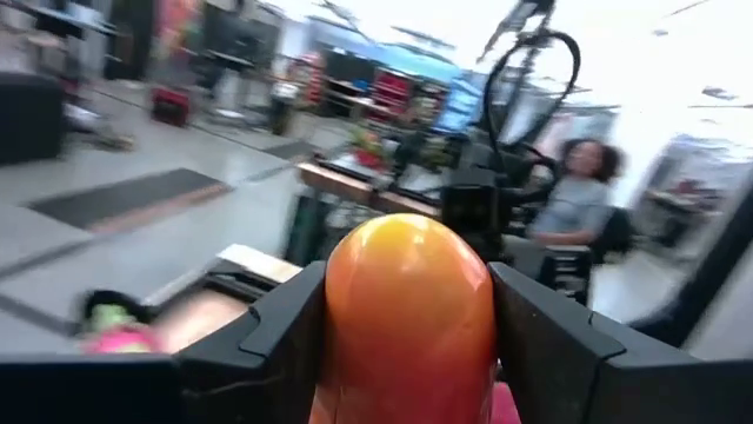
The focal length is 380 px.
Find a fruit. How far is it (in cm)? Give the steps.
Position in the image: (408, 339)
Opposite edges: (327, 319), (493, 319)
Apparent size = 493 − 327 = 166 px
Actual size ≈ 3.9 cm
Distance = focal length × actual size / apparent size = 380 × 3.9 / 166 = 8.9 cm
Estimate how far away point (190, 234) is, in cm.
251.9
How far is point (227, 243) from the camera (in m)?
2.57
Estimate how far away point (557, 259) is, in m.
0.32
